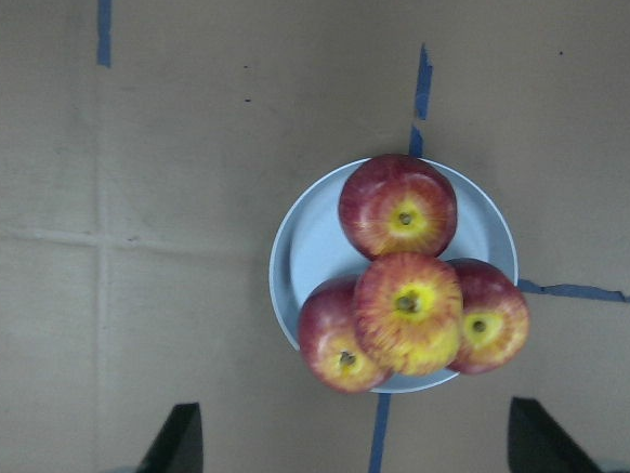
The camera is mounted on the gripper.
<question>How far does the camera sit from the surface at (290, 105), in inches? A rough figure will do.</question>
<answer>14 in</answer>
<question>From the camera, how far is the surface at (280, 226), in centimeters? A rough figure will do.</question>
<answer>36 cm</answer>
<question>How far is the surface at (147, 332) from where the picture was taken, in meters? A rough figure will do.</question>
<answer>0.41 m</answer>
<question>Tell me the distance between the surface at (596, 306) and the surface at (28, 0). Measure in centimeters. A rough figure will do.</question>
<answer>48 cm</answer>
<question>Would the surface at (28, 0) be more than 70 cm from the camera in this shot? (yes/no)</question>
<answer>no</answer>
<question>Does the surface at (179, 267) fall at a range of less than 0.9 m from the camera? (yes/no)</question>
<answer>yes</answer>
